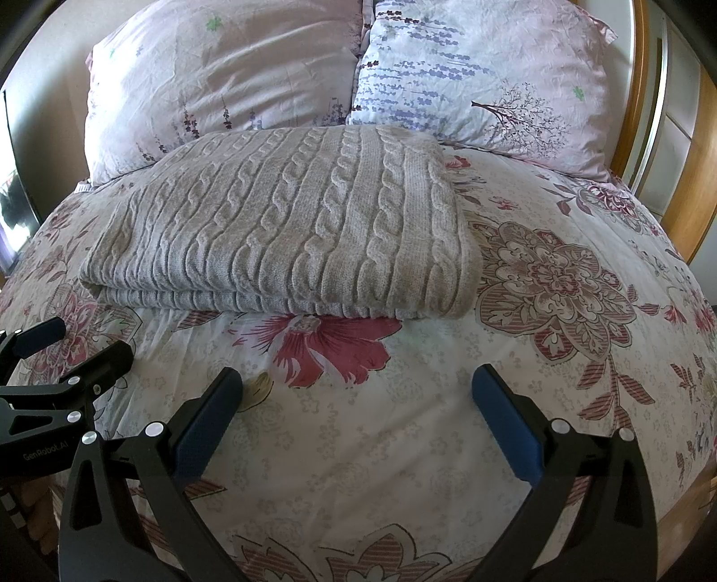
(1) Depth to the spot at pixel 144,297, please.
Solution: 132 mm
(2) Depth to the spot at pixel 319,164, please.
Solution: 155 mm
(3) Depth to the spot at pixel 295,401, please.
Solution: 107 mm
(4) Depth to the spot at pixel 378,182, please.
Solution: 144 mm
